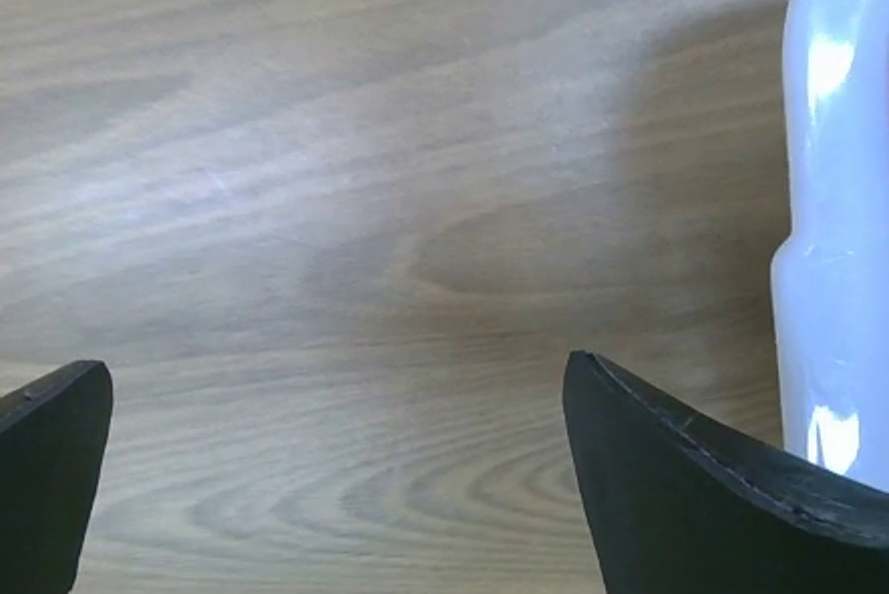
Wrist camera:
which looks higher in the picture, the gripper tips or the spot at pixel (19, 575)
In the picture, the gripper tips appear higher than the spot at pixel (19, 575).
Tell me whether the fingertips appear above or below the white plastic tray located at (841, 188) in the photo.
In the photo, the fingertips are below the white plastic tray located at (841, 188).
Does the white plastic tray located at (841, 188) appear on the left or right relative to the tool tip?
That's right.
